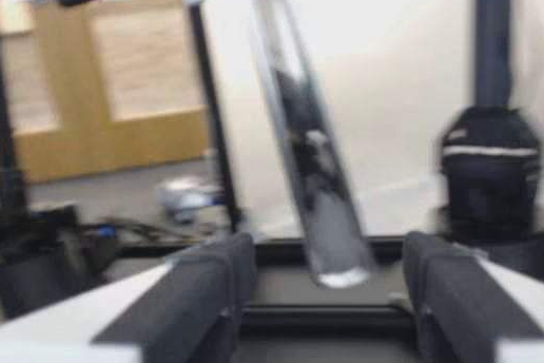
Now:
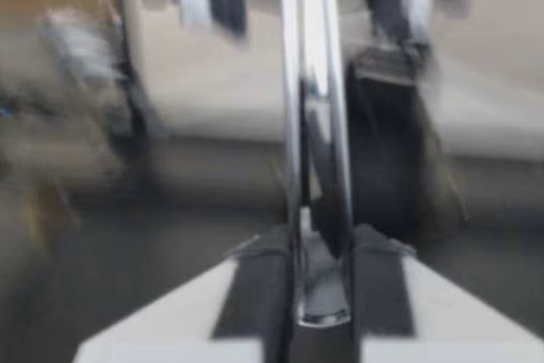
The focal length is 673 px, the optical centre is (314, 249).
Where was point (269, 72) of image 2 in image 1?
[385, 215]
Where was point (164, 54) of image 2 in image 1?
[281, 205]
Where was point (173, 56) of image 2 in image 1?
[289, 207]
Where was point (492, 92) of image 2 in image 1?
out of view
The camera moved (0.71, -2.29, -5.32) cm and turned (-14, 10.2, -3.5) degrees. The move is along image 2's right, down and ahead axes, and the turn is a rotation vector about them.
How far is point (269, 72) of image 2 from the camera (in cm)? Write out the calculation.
Same point in image 1: (385, 215)
Lens distortion: small
Without the rotation = (385, 215) rotated by (14, -10.2, 3.5) degrees = (272, 46)
Disparity in y = 46 - 72 = -26 px
Pixels from centre = 46 - 249 = -203 px
Depth = (focal length * move down - pixels from centre * move ahead) / disparity = (673 * (-2.29) - (-203) * (-5.32)) / (-26) = (-1541.17 - 1079.96) / (-26) = -2621.13 / (-26) = 100.8 cm
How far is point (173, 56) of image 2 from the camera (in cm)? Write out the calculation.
Same point in image 1: (289, 207)
Lens distortion: small
Without the rotation = (289, 207) rotated by (14, -10.2, 3.5) degrees = (170, 27)
Disparity in y = 27 - 56 = -29 px
Pixels from centre = 27 - 249 = -222 px
Depth = (focal length * move down - pixels from centre * move ahead) / disparity = (673 * (-2.29) - (-222) * (-5.32)) / (-29) = (-1541.17 - 1181.04) / (-29) = -2722.21 / (-29) = 93.9 cm
